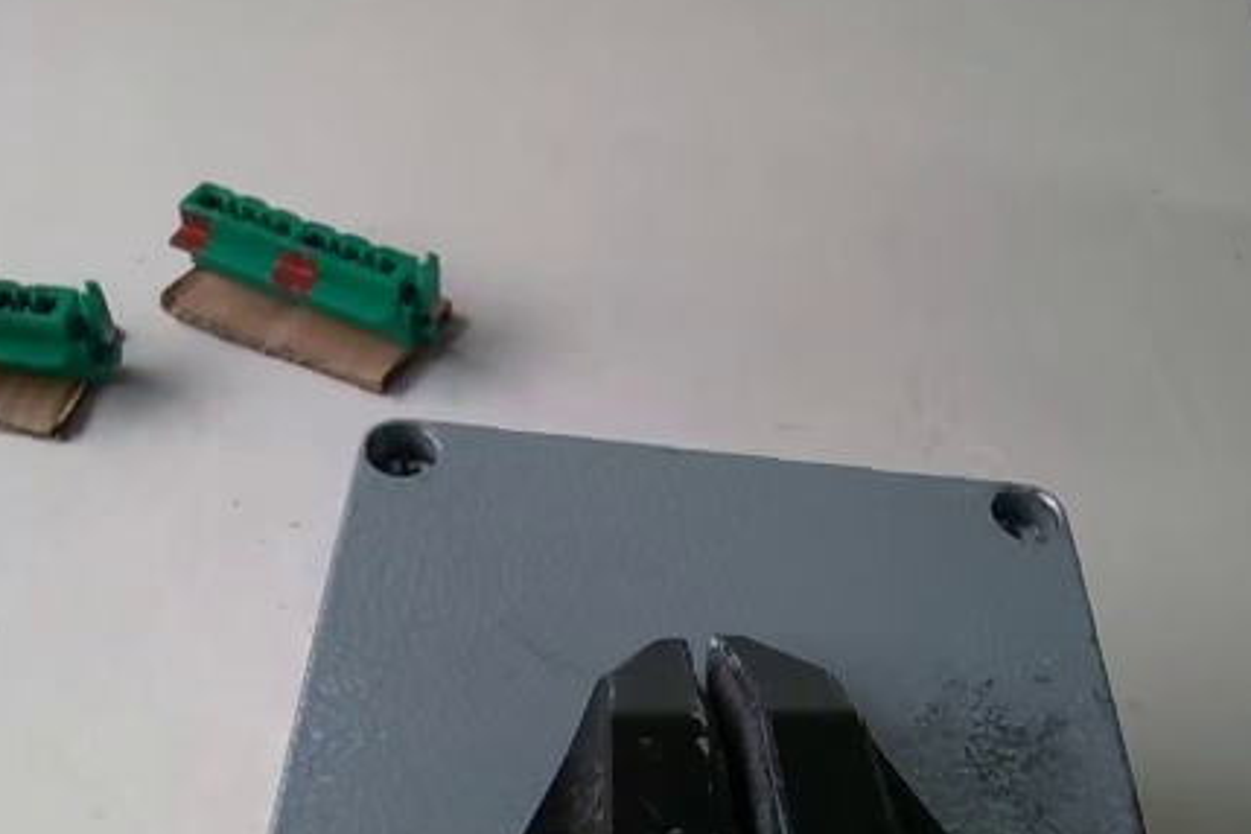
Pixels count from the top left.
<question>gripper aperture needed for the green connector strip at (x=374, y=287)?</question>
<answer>about 1.5 cm</answer>
